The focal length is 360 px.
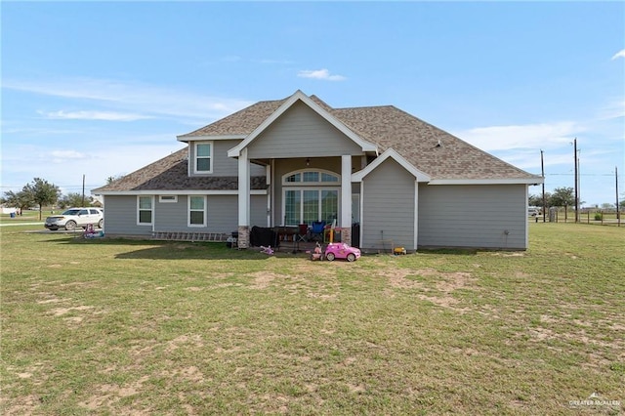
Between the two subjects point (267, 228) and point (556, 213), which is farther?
point (556, 213)

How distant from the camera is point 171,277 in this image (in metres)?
9.32

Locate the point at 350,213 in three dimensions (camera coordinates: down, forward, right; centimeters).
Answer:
(20, 1359, 141)

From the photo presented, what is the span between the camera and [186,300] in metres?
7.18

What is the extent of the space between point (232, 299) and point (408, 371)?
4070mm

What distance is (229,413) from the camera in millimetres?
3412

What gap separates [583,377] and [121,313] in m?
6.73

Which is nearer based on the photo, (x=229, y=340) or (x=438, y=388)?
(x=438, y=388)

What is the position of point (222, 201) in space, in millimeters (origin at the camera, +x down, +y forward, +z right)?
(-316, 18078, -4493)

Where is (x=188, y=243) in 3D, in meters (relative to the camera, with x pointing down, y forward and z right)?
(1.68, 17.14, -5.83)

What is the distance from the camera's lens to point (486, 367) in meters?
4.33

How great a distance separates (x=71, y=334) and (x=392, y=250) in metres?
10.7

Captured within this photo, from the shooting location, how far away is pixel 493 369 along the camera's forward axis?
428cm

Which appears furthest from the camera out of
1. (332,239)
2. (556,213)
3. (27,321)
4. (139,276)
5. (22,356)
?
(556,213)

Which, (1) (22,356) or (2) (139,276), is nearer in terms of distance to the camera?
(1) (22,356)

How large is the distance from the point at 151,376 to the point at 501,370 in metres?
4.04

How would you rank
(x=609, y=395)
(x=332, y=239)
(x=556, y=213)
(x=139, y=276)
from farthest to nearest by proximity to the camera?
1. (x=556, y=213)
2. (x=332, y=239)
3. (x=139, y=276)
4. (x=609, y=395)

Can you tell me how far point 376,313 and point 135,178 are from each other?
58.9 ft

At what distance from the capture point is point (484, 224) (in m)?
14.9

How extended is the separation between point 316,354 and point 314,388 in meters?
0.80

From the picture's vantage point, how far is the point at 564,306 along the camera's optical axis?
687cm

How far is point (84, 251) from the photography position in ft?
47.8

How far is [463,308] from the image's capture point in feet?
22.2
